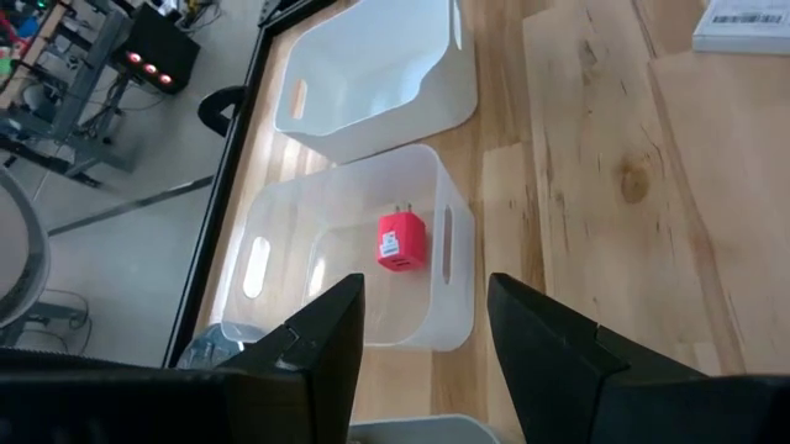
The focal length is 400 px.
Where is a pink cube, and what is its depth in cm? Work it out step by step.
Pixel: (401, 238)
Endpoints: (399, 212), (403, 271)
Size in pixels = sqrt((403 - 399)**2 + (271 - 212)**2) = 59 px
True size ~ 5.0 cm
Depth = focal length * true size / size in pixels = 400 * 5.0 / 59 = 33.9 cm
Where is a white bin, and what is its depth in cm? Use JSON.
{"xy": [372, 62], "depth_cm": 47.3}
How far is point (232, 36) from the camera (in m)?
3.384
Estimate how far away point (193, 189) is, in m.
2.611
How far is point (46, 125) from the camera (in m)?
3.067
